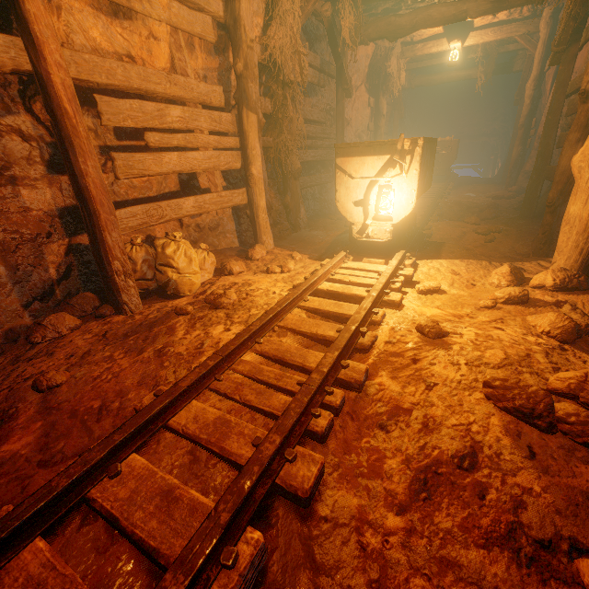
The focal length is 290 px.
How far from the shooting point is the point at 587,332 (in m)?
2.42

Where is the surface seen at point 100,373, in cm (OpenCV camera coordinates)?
(-150, 61, 228)

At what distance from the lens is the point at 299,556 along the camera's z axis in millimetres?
1210

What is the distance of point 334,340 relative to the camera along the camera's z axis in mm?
2342

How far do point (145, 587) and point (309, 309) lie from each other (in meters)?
2.11

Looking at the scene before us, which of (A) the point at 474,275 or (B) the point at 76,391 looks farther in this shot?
(A) the point at 474,275

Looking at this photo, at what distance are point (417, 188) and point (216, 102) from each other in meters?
2.88

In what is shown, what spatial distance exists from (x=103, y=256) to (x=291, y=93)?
4.12 meters

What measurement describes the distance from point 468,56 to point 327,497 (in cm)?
1360

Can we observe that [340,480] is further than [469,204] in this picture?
No

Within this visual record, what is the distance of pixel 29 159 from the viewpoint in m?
2.79

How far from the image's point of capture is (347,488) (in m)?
1.41

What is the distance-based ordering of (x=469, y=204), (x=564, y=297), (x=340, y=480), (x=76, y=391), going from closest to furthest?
(x=340, y=480)
(x=76, y=391)
(x=564, y=297)
(x=469, y=204)

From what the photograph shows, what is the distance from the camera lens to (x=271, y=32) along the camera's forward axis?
14.9 ft

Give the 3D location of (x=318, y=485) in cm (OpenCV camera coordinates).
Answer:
(12, 90, 139)

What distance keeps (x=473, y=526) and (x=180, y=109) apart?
4.46 metres

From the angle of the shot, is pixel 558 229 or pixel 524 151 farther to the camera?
pixel 524 151

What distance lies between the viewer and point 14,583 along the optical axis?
103 centimetres

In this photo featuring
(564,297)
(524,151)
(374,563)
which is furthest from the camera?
(524,151)

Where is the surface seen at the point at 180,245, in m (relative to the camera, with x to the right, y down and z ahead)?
(-1.31, -0.57, 3.39)

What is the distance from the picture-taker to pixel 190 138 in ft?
12.3

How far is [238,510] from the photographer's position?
1.15 metres

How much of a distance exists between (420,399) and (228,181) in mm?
4588
